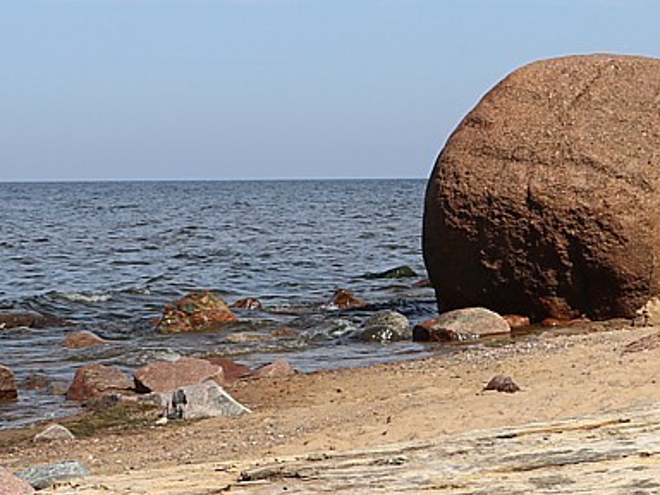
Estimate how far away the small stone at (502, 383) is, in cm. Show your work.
Opposite edges: (483, 387), (522, 390)
Physical span ≈ 31.2 cm
Span in the image = sqrt((522 - 483)^2 + (390 - 387)^2) = 39 px
Focal length ≈ 1250 px
Depth = focal length * physical span / span in the image = 1250 * 31.2 / 39 = 1000.0 cm
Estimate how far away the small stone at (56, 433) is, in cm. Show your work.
Opposite edges: (32, 439), (74, 435)
Physical span ≈ 33.0 cm
Span in the image = sqrt((74 - 32)^2 + (439 - 435)^2) = 42 px
Depth = focal length * physical span / span in the image = 1250 * 33.0 / 42 = 982.1 cm
